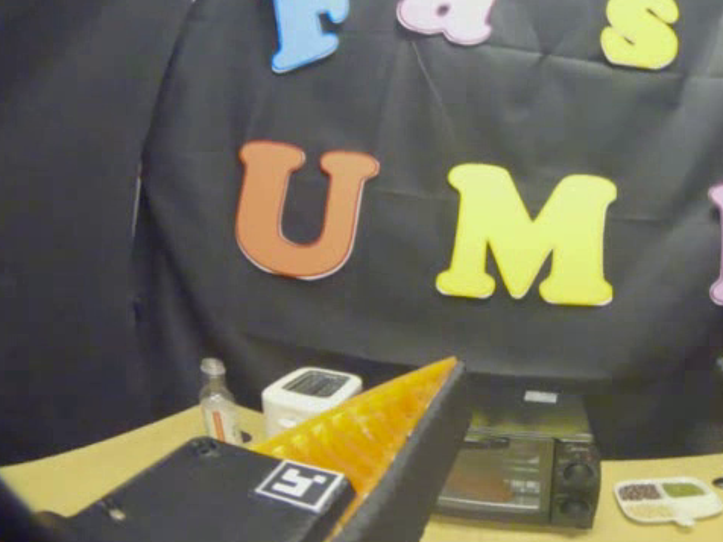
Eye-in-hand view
small pale dish (x, y): column 666, row 501
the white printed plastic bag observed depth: not in view
camera depth of the toaster oven: 58cm
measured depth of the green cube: no green cube in view
